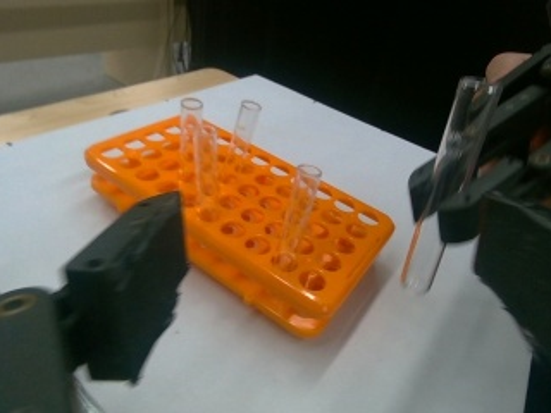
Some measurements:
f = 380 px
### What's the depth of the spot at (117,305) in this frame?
6.9 cm

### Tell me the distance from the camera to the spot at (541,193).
14.5 cm

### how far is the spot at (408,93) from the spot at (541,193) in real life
103.5 cm

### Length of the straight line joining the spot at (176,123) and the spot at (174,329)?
20.9 cm

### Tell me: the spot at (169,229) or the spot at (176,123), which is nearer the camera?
the spot at (169,229)

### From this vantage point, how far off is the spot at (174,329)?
25.3 cm

